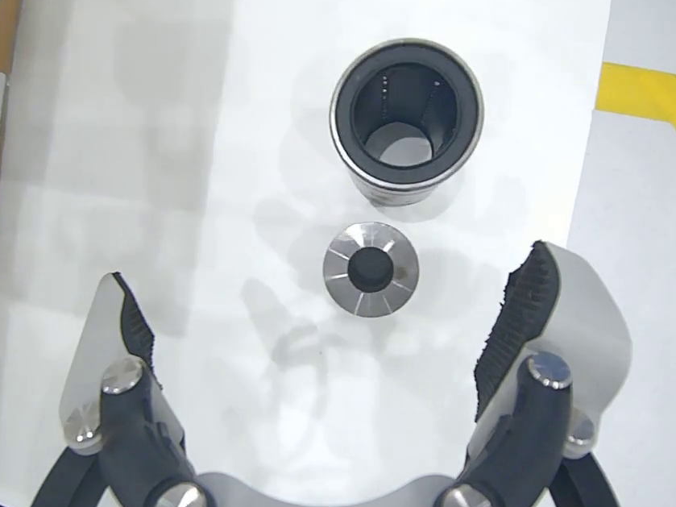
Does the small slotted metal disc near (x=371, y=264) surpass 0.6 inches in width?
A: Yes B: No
A
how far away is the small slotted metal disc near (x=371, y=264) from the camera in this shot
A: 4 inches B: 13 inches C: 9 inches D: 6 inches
D
